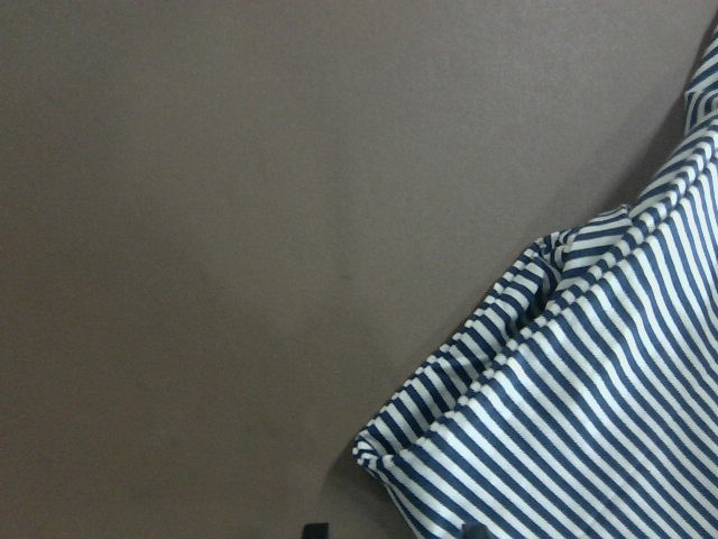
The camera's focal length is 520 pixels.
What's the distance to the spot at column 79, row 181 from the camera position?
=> 0.164 m
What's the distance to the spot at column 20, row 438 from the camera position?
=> 0.155 m
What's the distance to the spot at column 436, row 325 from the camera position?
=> 0.186 m
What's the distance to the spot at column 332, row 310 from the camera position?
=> 0.178 m
